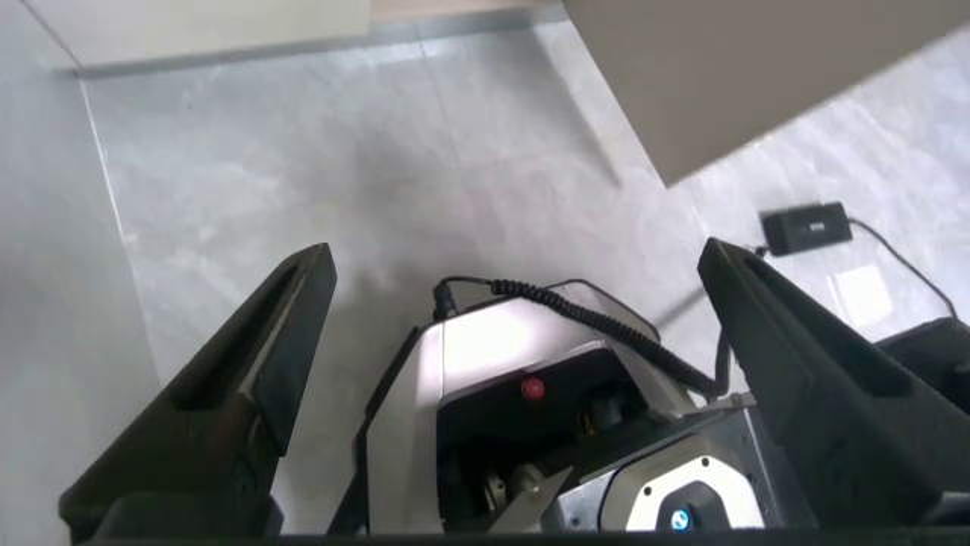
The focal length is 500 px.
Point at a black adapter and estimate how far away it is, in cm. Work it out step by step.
Location: (802, 228)
Edges: (801, 206), (811, 249)
Apparent span = √((811 - 801)² + (249 - 206)²) = 44 px
Actual span ≈ 10.2 cm
Distance = focal length × actual span / apparent span = 500 × 10.2 / 44 = 115.9 cm
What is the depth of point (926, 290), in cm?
123.9
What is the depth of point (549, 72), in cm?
101.7
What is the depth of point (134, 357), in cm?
67.9
